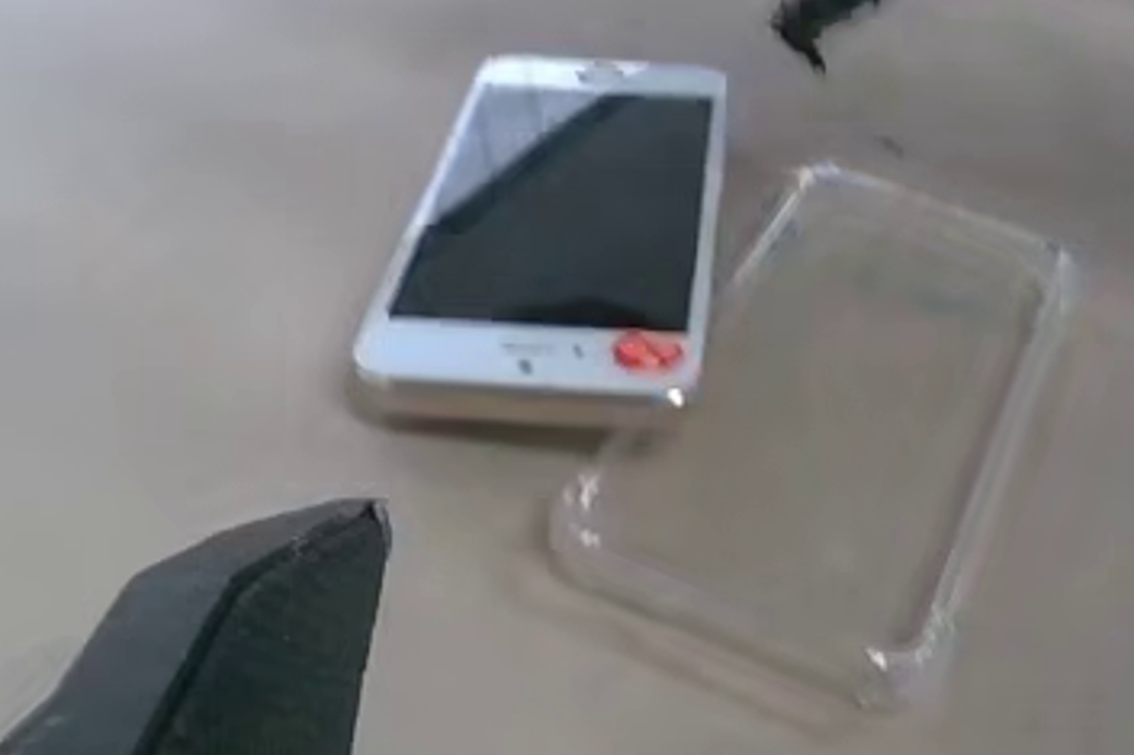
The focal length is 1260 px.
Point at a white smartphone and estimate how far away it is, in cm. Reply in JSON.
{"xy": [544, 297], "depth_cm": 20.2}
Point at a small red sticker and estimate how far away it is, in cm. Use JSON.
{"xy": [644, 351], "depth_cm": 19.5}
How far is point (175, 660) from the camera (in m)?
0.07
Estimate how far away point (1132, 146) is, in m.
0.29
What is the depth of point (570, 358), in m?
0.19
